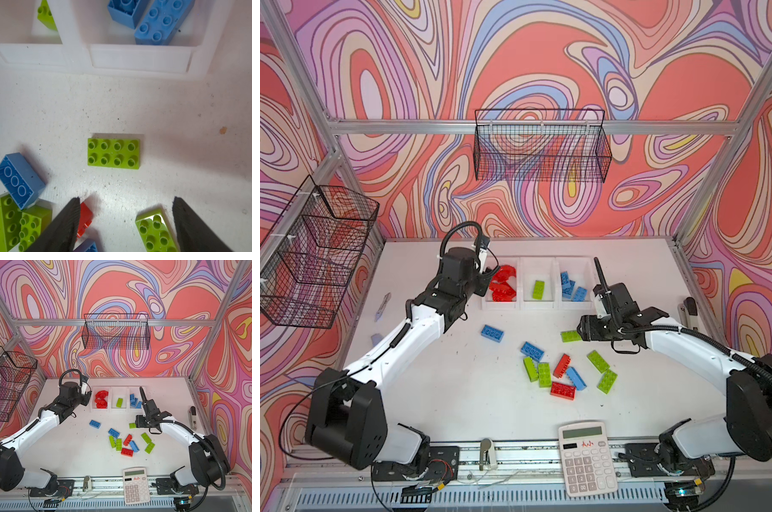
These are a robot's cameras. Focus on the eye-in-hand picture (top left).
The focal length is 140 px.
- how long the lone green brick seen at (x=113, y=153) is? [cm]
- 6.3 centimeters
